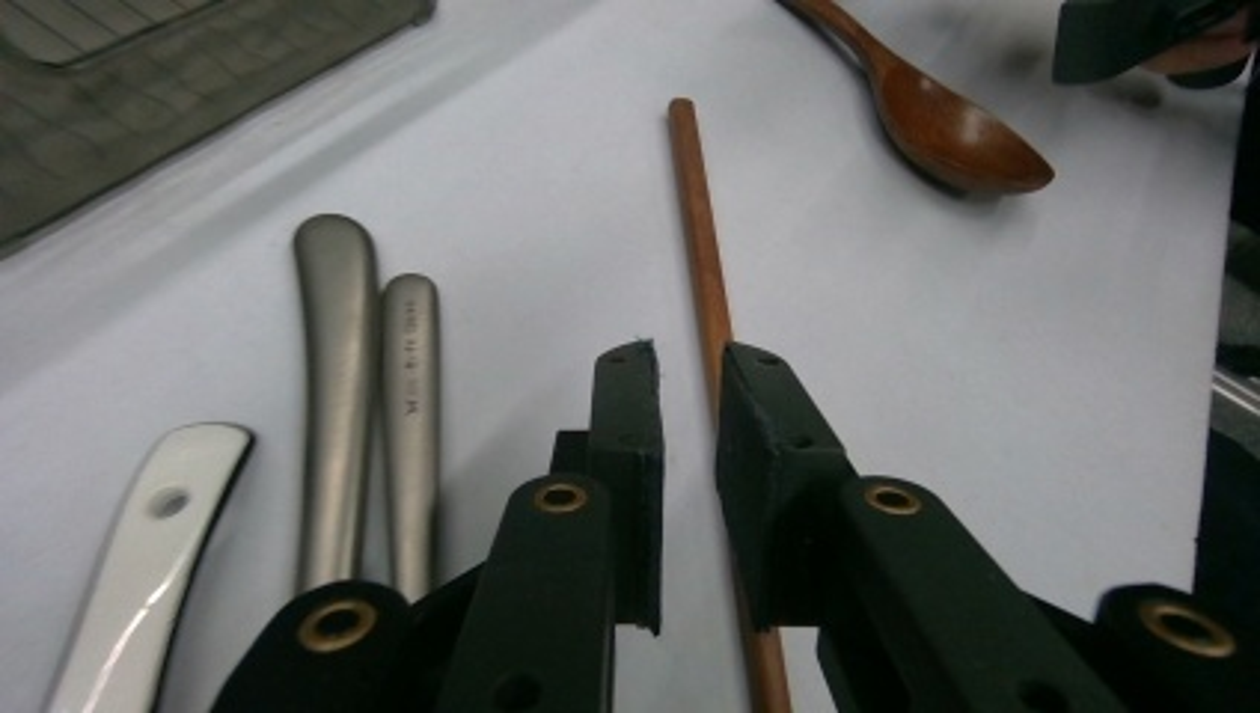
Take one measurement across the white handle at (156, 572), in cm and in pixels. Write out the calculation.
Physical span ≈ 1.5 cm
Edges: (106, 554), (187, 584)
Span in pixels = √((187 − 106)² + (584 − 554)²) = 86 px
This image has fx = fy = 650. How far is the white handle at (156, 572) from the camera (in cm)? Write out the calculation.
Distance from the camera = focal length × physical span ÷ span in pixels = 650 × 1.5 ÷ 86 = 11.3 cm
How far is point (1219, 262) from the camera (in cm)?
21.5
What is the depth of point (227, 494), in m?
0.116
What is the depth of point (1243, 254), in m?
1.106
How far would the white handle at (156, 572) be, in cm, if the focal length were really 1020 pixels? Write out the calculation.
Distance from the camera = focal length × physical span ÷ span in pixels = 1020 × 1.5 ÷ 86 = 17.8 cm
